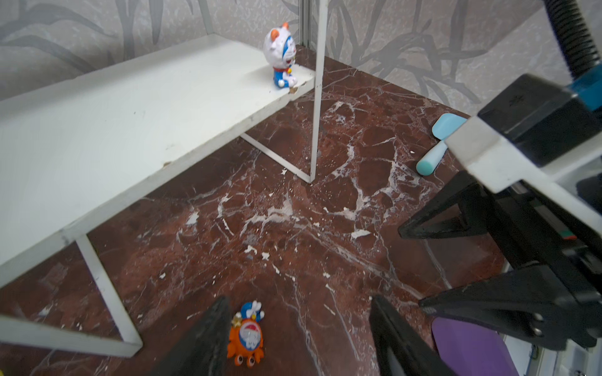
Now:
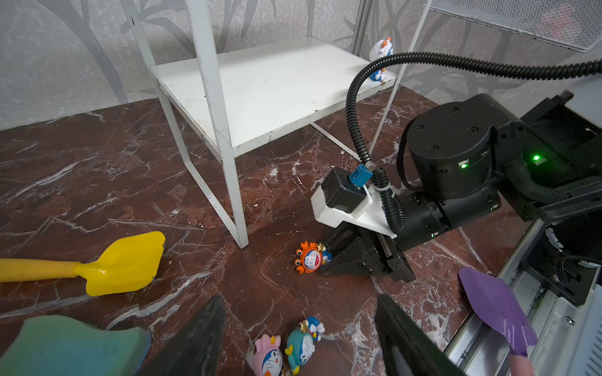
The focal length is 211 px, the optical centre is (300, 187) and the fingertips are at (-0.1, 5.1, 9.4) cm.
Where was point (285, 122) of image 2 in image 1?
[96, 204]
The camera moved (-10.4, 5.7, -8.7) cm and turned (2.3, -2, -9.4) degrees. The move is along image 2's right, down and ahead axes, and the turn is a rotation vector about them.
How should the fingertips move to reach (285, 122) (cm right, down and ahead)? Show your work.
Match in image 1: (96, 204)
Lens distortion: small
Corrected for the turn = (96, 204) rotated by (-2.3, 2, 9.4) degrees = (109, 180)
Parallax in x = 109 - 285 = -176 px
Pixels from centre = 109 - 300 = -191 px
Depth = (focal length * move right - pixels from centre * move ahead) / parallax = (211 * (-10.4) - (-191) * (-8.7)) / (-176) = (-2194.4 - 1661.7) / (-176) = -3856.1 / (-176) = 21.9 cm
Right of the camera: about -1.5 cm
Down from the camera: about -6.2 cm
From the fingertips = (right, down, depth) - fingertips = (-1.5, -6.2, 21.9) - (-0.1, 5.1, 9.4) = (-1.4, -11.3, 12.5) cm
If I closed now, would that point be between the fingertips? no
